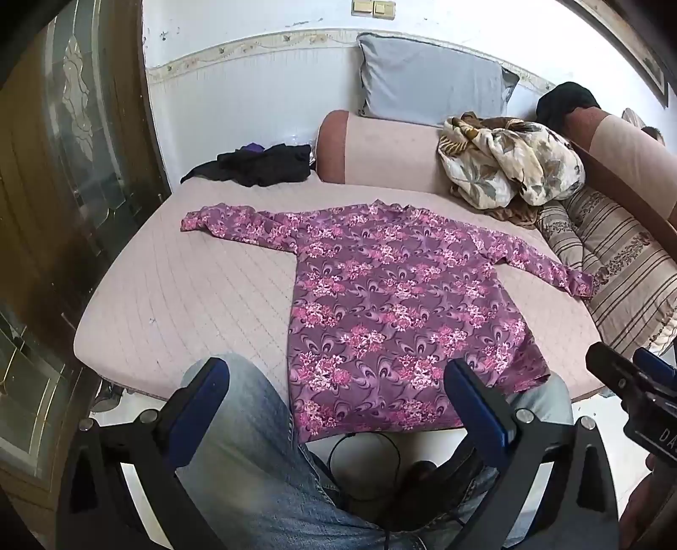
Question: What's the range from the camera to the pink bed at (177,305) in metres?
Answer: 0.437 metres.

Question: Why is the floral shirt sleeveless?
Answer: It isn't sleeveless; the floral shirt has two sleeves, spread out to the sides.

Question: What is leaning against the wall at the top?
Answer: A grey pillow or cushion

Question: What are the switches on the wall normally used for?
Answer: Turning lights on and off

